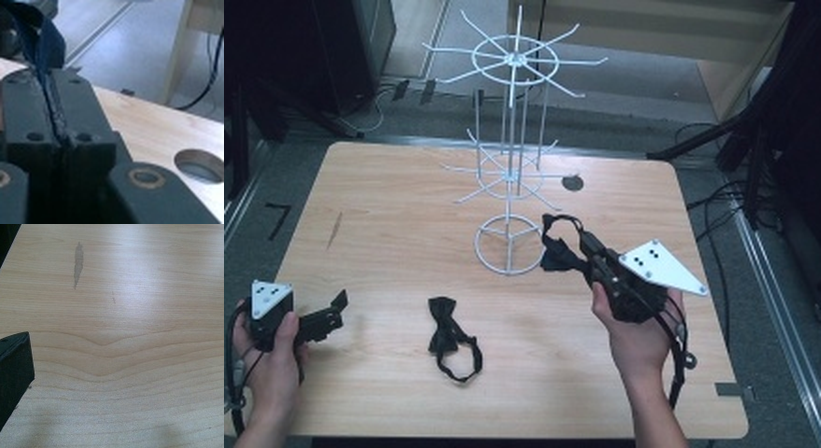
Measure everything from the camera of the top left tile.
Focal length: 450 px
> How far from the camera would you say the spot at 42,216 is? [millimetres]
It's roughly 85 mm from the lens.
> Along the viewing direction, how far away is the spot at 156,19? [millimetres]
Maybe 2456 mm.
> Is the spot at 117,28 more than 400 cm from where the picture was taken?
Nope
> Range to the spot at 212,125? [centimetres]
Its depth is about 52.0 cm.
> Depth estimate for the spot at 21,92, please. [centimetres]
10.0 cm, roughly.
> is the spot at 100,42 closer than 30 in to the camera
Nope
